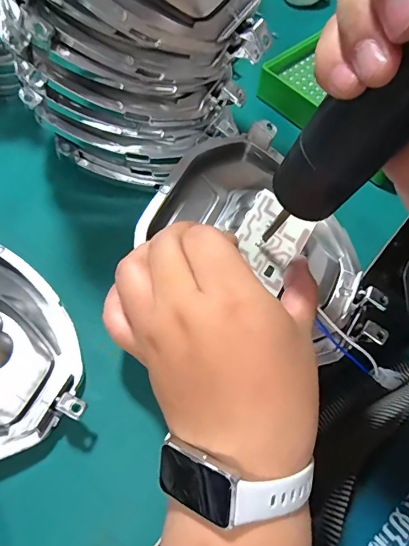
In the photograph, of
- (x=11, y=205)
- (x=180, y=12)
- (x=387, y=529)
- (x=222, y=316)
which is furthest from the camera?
(x=11, y=205)

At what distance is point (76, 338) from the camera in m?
0.259

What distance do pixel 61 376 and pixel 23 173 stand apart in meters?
0.165

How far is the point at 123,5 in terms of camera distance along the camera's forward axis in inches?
7.63

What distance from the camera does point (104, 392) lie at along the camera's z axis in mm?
250

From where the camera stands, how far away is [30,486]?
0.226 metres

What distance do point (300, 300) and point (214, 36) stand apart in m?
0.147

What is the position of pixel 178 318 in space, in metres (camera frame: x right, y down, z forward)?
(-0.011, 0.020, 0.191)

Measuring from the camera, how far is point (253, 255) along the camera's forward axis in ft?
0.809

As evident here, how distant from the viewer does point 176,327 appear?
19.1cm

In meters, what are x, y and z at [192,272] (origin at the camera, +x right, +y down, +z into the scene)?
(-0.006, 0.000, 0.197)

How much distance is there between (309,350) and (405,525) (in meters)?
0.146

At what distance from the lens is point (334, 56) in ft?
0.445

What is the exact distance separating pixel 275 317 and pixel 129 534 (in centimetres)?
13.8

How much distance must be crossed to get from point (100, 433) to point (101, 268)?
0.103 meters

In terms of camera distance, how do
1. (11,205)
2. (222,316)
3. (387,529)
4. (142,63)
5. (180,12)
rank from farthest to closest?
(11,205)
(387,529)
(142,63)
(180,12)
(222,316)

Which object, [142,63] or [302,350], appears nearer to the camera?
[302,350]

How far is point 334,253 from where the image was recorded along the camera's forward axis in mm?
276

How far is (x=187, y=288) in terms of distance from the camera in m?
0.193

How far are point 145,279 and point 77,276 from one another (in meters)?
0.092

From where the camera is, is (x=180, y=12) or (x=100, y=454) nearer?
(x=180, y=12)

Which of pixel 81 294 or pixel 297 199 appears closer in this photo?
pixel 297 199

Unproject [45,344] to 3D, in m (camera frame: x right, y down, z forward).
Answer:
(-0.095, 0.043, 0.255)
